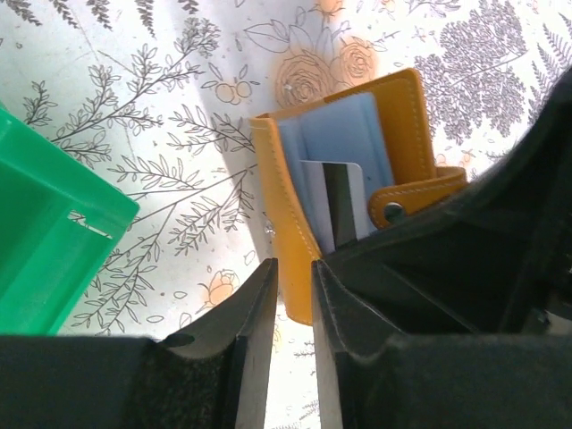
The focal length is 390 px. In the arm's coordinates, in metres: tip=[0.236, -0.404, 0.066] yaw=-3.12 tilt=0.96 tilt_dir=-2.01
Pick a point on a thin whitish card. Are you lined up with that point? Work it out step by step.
Thin whitish card: pixel (356, 192)
Spot straight below the gripper: (235, 249)
Error right in the image ≈ 0.024 m
Error up in the image ≈ 0.029 m
Image right, in the arm's axes = (cos(yaw), sin(yaw)) = (cos(-3.12), sin(-3.12)) = (-1.000, -0.022)
Image up, in the arm's axes = (-sin(yaw), cos(yaw)) = (0.022, -1.000)
Move = error right × image right + error up × image up = 0.024 × (-1.000, -0.022) + 0.029 × (0.022, -1.000) = (-0.023, -0.030) m
Target = tip + move = (0.236, -0.404) + (-0.023, -0.030) = (0.213, -0.434) m
Distance to move = √((-0.023)² + (-0.030)²) = 0.038 m
Lined up (within 0.02 m)? 0.038 ≥ 0.02, so no
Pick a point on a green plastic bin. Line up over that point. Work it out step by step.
Green plastic bin: pixel (0, 206)
Spot straight below the gripper: (235, 249)
Error right in the image ≈ -0.097 m
Error up in the image ≈ 0.023 m
Image right, in the arm's axes = (cos(yaw), sin(yaw)) = (cos(-3.12), sin(-3.12)) = (-1.000, -0.022)
Image up, in the arm's axes = (-sin(yaw), cos(yaw)) = (0.022, -1.000)
Move = error right × image right + error up × image up = -0.097 × (-1.000, -0.022) + 0.023 × (0.022, -1.000) = (0.098, -0.021) m
Target = tip + move = (0.236, -0.404) + (0.098, -0.021) = (0.334, -0.425) m
Distance to move = √(0.098² + (-0.021)²) = 0.100 m
Lined up already (within 0.02 m)? 0.100 ≥ 0.02, so no
